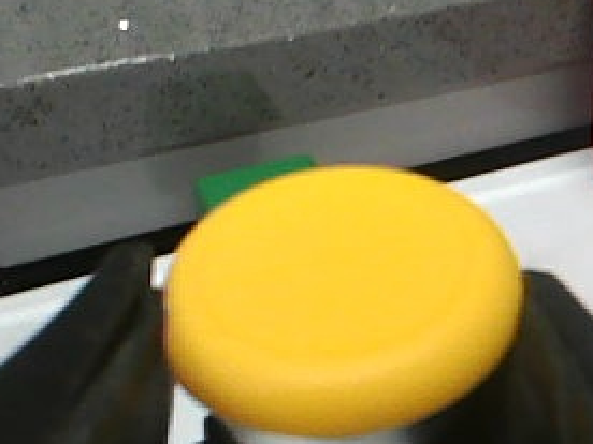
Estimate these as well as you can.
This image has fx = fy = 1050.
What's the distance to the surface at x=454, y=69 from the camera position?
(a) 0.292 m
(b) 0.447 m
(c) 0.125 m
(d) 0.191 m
b
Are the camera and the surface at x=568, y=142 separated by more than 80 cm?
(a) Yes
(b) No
b
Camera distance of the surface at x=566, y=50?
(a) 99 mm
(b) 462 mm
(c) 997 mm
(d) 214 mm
b
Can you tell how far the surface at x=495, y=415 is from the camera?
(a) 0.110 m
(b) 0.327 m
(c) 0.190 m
a
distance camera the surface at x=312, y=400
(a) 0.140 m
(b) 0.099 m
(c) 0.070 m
b
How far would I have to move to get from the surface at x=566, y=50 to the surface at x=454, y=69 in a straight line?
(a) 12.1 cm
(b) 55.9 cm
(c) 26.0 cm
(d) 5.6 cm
d
